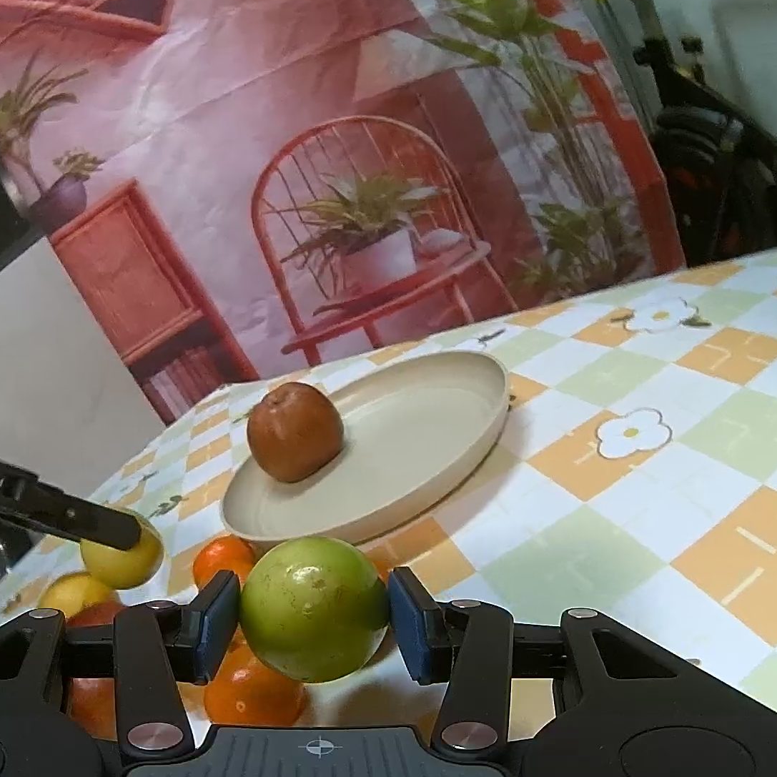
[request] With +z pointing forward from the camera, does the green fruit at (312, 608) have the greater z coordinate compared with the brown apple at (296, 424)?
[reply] no
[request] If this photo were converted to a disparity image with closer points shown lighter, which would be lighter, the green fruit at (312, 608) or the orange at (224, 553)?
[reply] the green fruit
